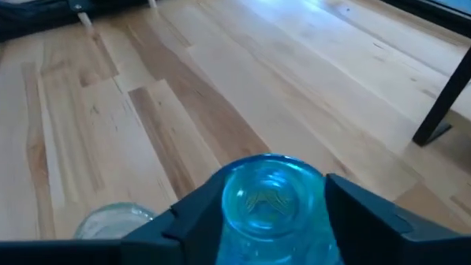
Fingertips to the teal vase @ (272, 207), what's the distance? (Unit: m)
0.010 meters
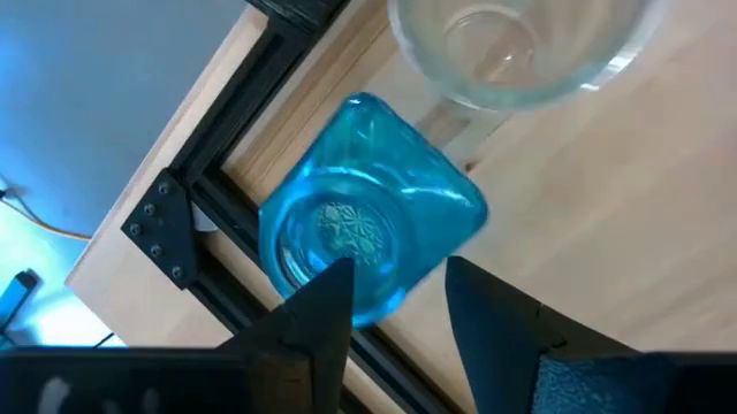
Fingertips to the blue vase @ (369, 223), what's the distance? (Unit: m)
0.024 meters
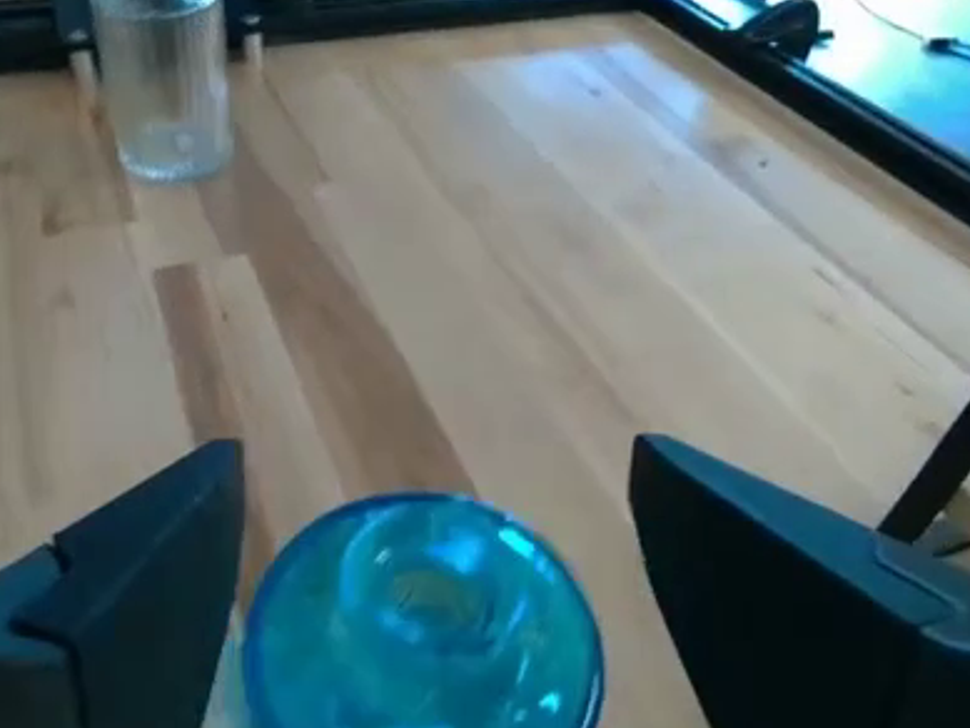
Fingertips to the teal vase @ (425, 629), what's the distance? (Unit: m)
0.053 meters
